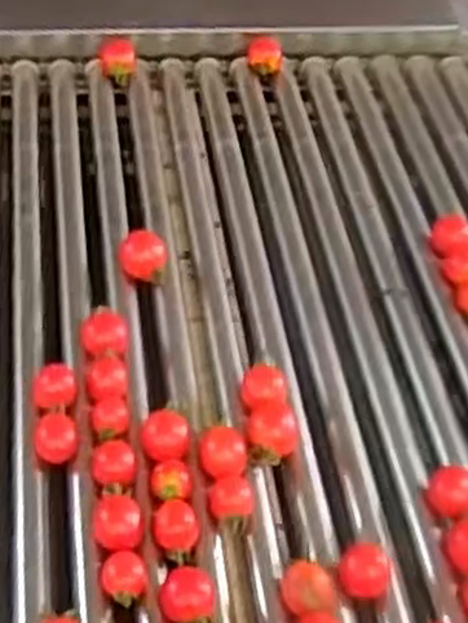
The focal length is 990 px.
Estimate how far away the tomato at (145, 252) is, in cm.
68.2
